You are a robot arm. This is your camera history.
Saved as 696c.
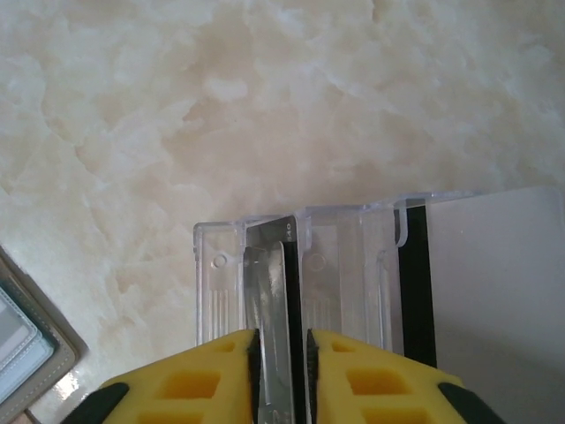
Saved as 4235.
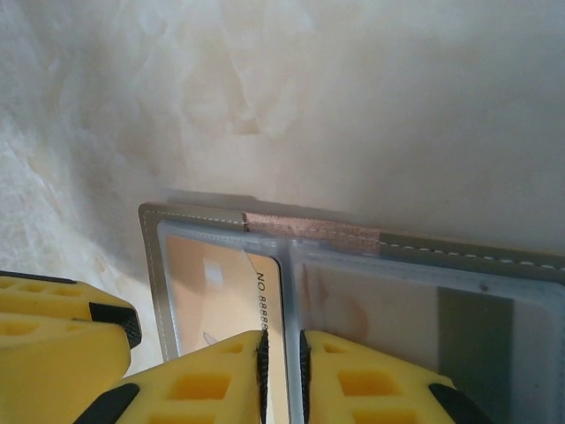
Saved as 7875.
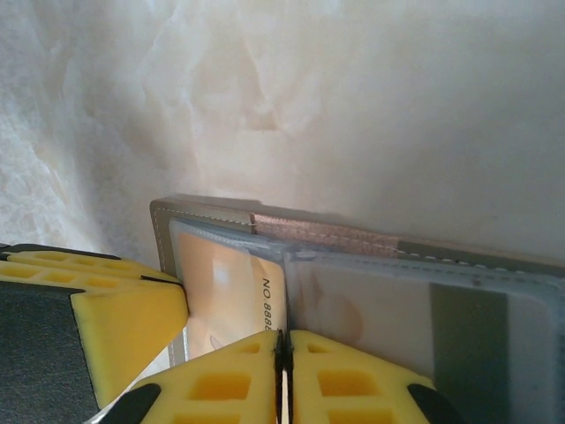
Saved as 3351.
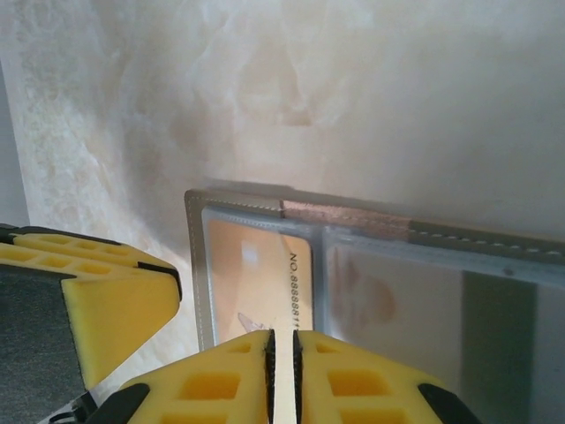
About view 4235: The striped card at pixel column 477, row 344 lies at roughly 3 in from the camera.
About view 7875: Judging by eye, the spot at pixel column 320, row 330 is 3 in from the camera.
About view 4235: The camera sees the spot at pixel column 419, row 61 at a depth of 3 in.
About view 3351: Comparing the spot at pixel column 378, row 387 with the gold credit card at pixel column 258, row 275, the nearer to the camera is the spot at pixel column 378, row 387.
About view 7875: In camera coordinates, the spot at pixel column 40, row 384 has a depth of 4 in.
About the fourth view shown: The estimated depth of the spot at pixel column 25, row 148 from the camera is 16 in.
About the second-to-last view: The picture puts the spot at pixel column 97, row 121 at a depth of 6 in.
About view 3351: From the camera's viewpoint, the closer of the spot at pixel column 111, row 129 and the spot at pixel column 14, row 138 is the spot at pixel column 111, row 129.
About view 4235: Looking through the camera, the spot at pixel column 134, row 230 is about 6 in away.
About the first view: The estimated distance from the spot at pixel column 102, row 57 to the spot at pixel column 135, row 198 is 3 in.
